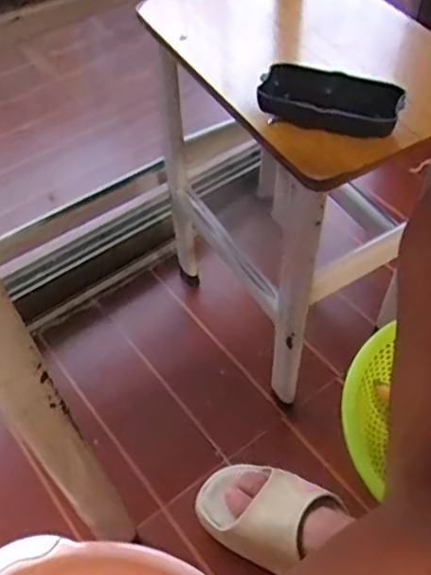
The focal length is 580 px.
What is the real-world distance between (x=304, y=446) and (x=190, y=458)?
15.0 centimetres

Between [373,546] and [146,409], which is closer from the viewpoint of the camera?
[373,546]

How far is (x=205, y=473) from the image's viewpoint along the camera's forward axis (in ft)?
2.374

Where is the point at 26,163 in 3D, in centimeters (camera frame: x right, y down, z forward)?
(-35.0, -22.8, 109.6)

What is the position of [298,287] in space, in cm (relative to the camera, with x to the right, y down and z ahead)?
(8.4, 0.0, 58.2)

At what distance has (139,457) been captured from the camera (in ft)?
2.476

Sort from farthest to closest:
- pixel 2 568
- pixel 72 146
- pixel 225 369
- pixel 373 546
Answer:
pixel 72 146, pixel 225 369, pixel 2 568, pixel 373 546

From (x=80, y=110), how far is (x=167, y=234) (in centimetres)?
28.7

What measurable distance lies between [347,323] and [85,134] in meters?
0.541

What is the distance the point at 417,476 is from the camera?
0.980 feet

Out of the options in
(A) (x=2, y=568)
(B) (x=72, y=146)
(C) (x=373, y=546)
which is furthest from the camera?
(B) (x=72, y=146)

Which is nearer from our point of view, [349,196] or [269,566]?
[269,566]

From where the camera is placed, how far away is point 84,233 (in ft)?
2.704

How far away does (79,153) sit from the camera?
1.044m

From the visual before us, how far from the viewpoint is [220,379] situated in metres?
0.809

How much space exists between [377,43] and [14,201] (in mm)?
787

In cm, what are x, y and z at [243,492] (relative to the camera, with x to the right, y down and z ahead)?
(3.3, 23.9, 66.3)

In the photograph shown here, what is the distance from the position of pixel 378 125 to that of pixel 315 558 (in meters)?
0.317

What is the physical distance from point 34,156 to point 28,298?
1.132ft

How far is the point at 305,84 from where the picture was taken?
0.495 m

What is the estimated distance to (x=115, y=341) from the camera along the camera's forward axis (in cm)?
85.5

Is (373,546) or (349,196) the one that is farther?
(349,196)

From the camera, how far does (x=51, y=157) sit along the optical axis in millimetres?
1070
